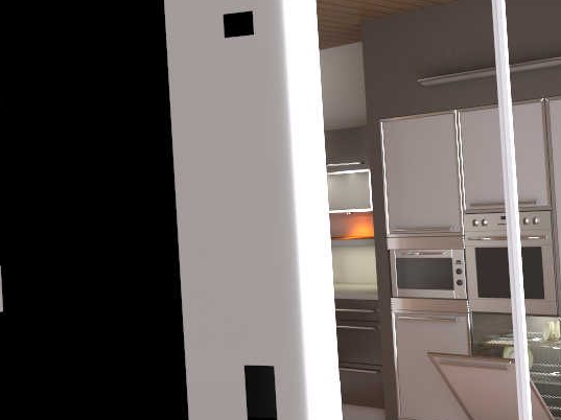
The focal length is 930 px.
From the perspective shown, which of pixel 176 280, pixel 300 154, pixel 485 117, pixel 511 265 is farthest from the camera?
pixel 485 117

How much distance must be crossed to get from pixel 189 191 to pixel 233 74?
34 centimetres

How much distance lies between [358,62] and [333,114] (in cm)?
46

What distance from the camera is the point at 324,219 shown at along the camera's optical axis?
8.70 ft

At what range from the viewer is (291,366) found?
2496 millimetres

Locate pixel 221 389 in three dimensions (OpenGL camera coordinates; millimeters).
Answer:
(-143, -443, -2323)

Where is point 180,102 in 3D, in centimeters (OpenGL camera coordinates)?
(-24, 26, -226)

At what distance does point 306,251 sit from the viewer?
2.55m

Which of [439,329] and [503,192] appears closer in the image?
[503,192]

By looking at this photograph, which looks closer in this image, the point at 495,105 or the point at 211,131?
the point at 211,131

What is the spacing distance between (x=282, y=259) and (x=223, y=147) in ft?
1.16

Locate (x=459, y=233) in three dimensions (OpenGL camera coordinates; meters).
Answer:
(1.08, -0.14, -5.56)

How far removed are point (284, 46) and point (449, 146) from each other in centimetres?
322

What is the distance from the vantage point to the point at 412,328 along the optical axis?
5858 millimetres

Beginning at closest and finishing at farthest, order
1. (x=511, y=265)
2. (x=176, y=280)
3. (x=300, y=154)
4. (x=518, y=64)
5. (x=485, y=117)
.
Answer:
1. (x=176, y=280)
2. (x=300, y=154)
3. (x=511, y=265)
4. (x=518, y=64)
5. (x=485, y=117)

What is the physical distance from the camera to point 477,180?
5450 mm

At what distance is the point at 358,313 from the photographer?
6212 millimetres

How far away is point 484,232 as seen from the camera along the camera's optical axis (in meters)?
5.43

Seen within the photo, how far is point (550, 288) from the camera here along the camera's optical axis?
513 cm

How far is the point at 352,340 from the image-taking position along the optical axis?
6.26 m

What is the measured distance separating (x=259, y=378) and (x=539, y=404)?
3037 mm

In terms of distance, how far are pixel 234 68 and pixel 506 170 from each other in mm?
1424

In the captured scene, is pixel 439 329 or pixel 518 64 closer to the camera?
pixel 518 64
